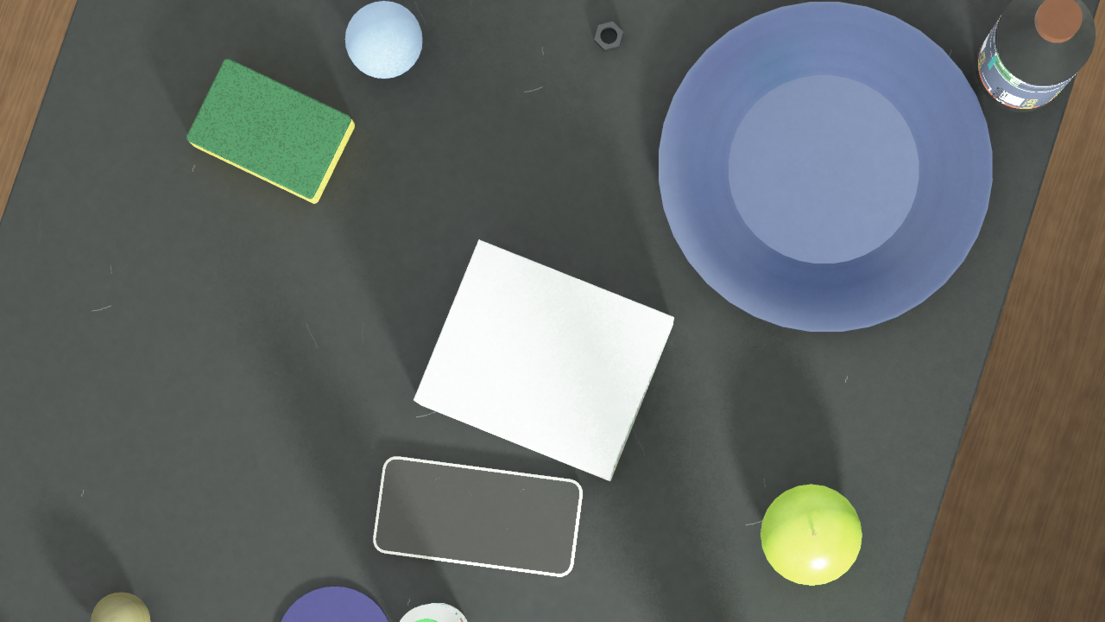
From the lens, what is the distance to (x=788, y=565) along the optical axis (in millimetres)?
1879

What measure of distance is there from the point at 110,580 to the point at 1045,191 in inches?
47.09

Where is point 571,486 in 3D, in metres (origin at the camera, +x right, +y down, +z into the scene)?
(0.014, 0.128, 1.936)

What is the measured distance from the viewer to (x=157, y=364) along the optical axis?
1963 mm

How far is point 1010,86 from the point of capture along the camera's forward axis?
1885mm

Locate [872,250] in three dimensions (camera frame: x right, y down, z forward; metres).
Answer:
(0.235, -0.044, 1.949)

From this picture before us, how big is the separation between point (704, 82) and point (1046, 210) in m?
0.887

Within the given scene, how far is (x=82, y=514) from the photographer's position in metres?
1.955

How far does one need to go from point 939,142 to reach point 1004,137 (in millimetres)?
50

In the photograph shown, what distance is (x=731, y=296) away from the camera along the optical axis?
193.4 cm

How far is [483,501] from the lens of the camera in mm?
1938

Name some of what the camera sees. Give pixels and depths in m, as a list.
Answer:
- plate (825,167): 1.956 m
- ball (383,40): 1.923 m

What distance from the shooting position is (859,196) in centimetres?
195.3

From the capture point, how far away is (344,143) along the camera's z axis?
196.2 centimetres

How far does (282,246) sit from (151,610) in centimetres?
28.4
